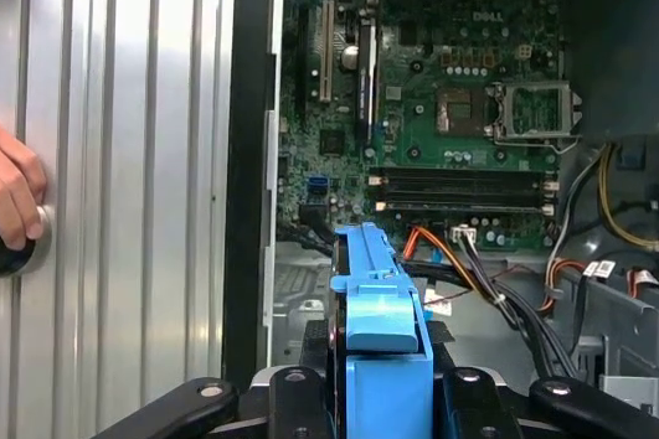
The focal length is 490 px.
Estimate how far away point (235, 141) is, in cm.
26.9
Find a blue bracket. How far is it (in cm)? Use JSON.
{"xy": [375, 316], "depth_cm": 12.5}
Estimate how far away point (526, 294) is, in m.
0.423
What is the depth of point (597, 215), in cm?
42.5
